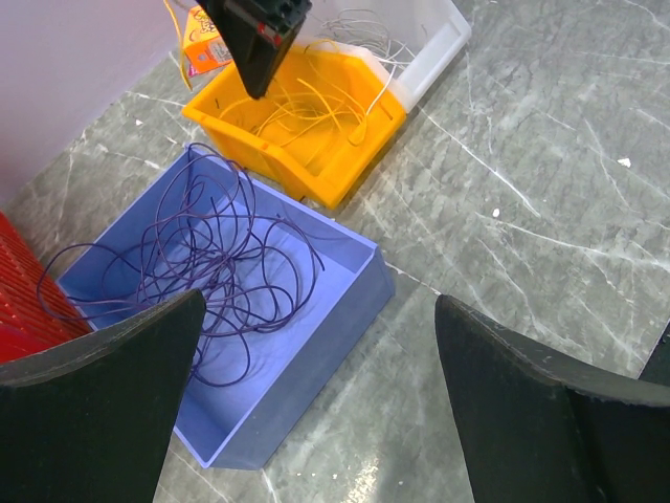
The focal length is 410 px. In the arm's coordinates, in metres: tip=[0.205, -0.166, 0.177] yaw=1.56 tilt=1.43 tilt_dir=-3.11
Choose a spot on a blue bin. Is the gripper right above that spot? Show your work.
Blue bin: pixel (252, 427)
Spot straight below the gripper: (395, 400)
Error right in the image ~ -0.079 m
Error up in the image ~ -0.024 m
Image right, in the arm's axes = (cos(yaw), sin(yaw)) = (cos(1.56), sin(1.56)) = (0.011, 1.000)
Image up, in the arm's axes = (-sin(yaw), cos(yaw)) = (-1.000, 0.011)
Move = error right * image right + error up * image up = -0.079 * (0.011, 1.000) + (-0.024) * (-1.000, 0.011) = (0.023, -0.079) m
Target = tip + move = (0.205, -0.166) + (0.023, -0.079) = (0.228, -0.245) m
Distance to move = sqrt(0.023**2 + (-0.079)**2) = 0.082 m
Lined up (within 0.02 m)? 0.082 >= 0.02, so no
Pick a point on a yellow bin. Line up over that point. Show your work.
Yellow bin: pixel (312, 135)
Spot straight below the gripper: (395, 400)
Error right in the image ~ -0.071 m
Error up in the image ~ 0.277 m
Image right, in the arm's axes = (cos(yaw), sin(yaw)) = (cos(1.56), sin(1.56)) = (0.011, 1.000)
Image up, in the arm's axes = (-sin(yaw), cos(yaw)) = (-1.000, 0.011)
Move = error right * image right + error up * image up = -0.071 * (0.011, 1.000) + 0.277 * (-1.000, 0.011) = (-0.278, -0.068) m
Target = tip + move = (0.205, -0.166) + (-0.278, -0.068) = (-0.073, -0.234) m
Distance to move = sqrt((-0.278)**2 + (-0.068)**2) = 0.286 m
Lined up before moving (within 0.02 m)? 0.286 >= 0.02, so no
